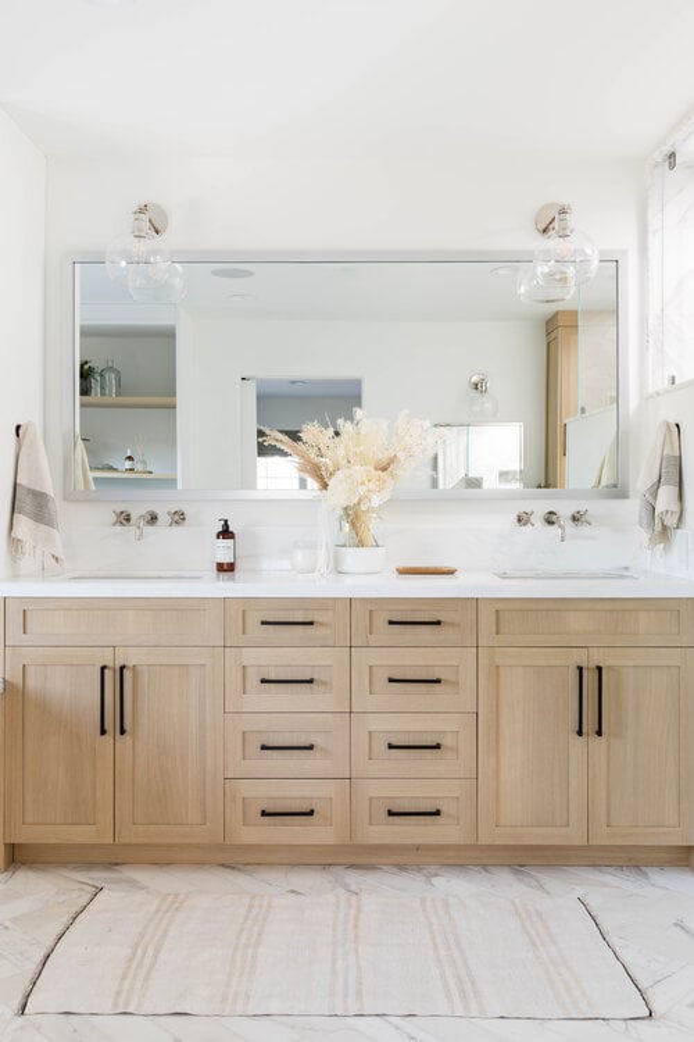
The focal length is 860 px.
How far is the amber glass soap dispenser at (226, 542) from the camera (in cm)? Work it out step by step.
Edge pixels: (225, 518), (225, 573)
True size ~ 19.7 cm
Size in pixels = 573 - 518 = 55 px
Distance from the camera = focal length * true size / size in pixels = 860 * 19.7 / 55 = 308.0 cm
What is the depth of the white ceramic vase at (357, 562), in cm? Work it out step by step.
Edge pixels: (335, 561), (386, 561)
True size ~ 17.2 cm
Size in pixels = 386 - 335 = 51 px
Distance from the camera = focal length * true size / size in pixels = 860 * 17.2 / 51 = 290.0 cm
